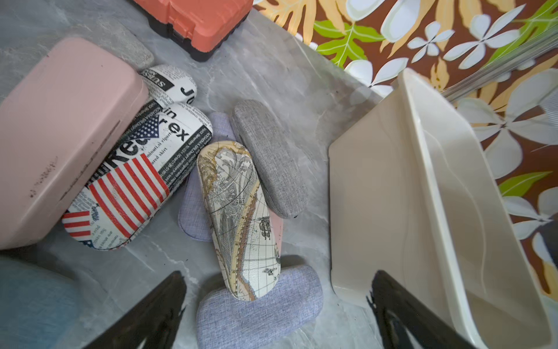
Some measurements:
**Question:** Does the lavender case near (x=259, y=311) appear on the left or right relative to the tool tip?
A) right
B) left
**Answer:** B

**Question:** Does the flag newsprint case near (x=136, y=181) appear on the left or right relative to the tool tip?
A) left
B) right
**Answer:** A

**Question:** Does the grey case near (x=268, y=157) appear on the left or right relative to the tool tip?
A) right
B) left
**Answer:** B

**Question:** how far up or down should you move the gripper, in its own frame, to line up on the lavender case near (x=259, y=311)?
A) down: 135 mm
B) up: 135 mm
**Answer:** A

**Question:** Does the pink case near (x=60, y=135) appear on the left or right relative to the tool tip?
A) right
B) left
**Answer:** B

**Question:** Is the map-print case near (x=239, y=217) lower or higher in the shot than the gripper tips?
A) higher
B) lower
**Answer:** A

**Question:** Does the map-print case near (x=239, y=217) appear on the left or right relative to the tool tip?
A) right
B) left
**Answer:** B

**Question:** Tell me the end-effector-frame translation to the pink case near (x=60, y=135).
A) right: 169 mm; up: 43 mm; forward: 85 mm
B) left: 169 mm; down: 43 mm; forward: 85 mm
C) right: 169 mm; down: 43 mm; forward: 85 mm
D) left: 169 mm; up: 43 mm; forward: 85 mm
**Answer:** D

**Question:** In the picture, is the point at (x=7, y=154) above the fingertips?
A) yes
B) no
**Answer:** A

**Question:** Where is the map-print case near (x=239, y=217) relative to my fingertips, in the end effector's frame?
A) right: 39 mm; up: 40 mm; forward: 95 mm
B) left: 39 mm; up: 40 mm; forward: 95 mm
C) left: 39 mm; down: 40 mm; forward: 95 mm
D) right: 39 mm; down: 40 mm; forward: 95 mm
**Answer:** C

